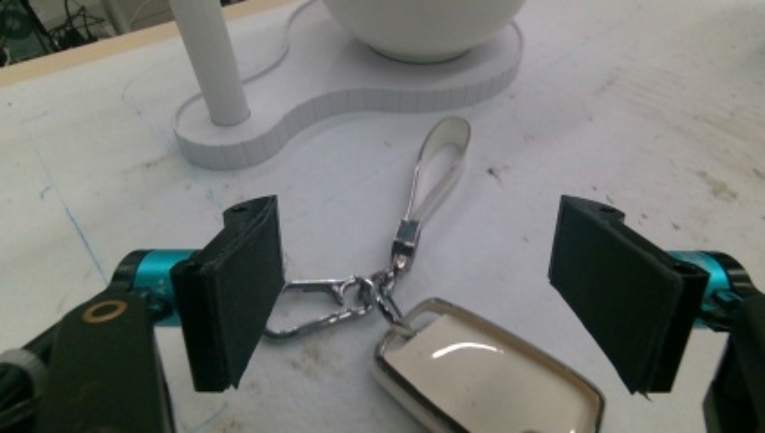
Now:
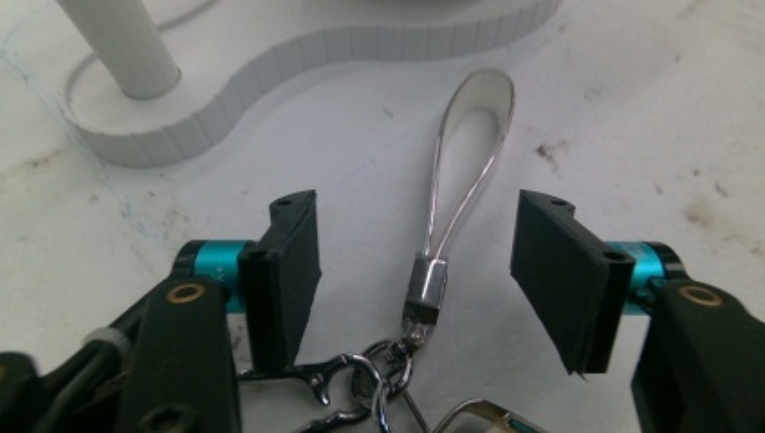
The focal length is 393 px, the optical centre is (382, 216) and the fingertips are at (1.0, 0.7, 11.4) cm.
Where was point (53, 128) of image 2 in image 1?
[159, 144]
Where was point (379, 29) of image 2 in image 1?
[384, 91]
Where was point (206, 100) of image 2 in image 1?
[268, 128]
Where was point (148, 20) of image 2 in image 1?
[238, 75]
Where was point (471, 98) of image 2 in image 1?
[444, 136]
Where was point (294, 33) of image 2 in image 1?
[327, 90]
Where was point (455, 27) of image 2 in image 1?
[435, 92]
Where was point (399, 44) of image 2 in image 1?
[397, 101]
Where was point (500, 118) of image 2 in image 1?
[462, 149]
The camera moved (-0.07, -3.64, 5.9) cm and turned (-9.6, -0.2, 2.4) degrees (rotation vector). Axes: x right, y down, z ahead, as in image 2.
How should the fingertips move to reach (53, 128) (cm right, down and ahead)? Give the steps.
Match in image 1: (159, 144)
Lens distortion: small
With the camera's turn undone = (159, 144) rotated by (9.6, 0.2, -2.4) degrees = (147, 83)
Disparity in x = 147 - 53 = 94 px
Pixels from centre = 147 - 382 = -235 px
Depth = (focal length · move right - pixels from centre · move ahead) / disparity = (393 · (-0.07) - (-235) · 5.9) / 94 = (-27.51 - (-1386.5)) / 94 = 1358.99 / 94 = 14.5 cm
Right of the camera ≈ -12.3 cm
Down from the camera ≈ -3.3 cm
Offset = (right, down, depth) - fingertips = (-12.3, -3.3, 14.5) - (1.0, 0.7, 11.4) = (-13.3, -4.0, 3.1) cm
If I closed now, would that point be between the fingertips? no
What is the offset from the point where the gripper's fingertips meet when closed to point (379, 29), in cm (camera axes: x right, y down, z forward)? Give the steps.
Match in image 1: (384, 91)
Lens distortion: small
With the camera's turn undone = (384, 91) rotated by (9.6, 0.2, -2.4) degrees = (379, 14)
Disparity in y = 14 - 29 = -15 px
Pixels from centre = 14 - 216 = -202 px
Depth = (focal length · move down - pixels from centre · move ahead) / disparity = (393 · (-3.64) - (-202) · 5.9) / (-15) = (-1430.52 - (-1191.8)) / (-15) = -238.72 / (-15) = 15.9 cm
Right of the camera = (x - centre x) · depth / focal length = (379 - 382) · 15.9 / 393 = -0.1 cm
Down from the camera = (y - centre y) · depth / focal length = (29 - 216) · 15.9 / 393 = -7.6 cm
Offset = (right, down, depth) - fingertips = (-0.1, -7.6, 15.9) - (1.0, 0.7, 11.4) = (-1.1, -8.3, 4.5) cm
If I closed now, would that point be between the fingertips? no
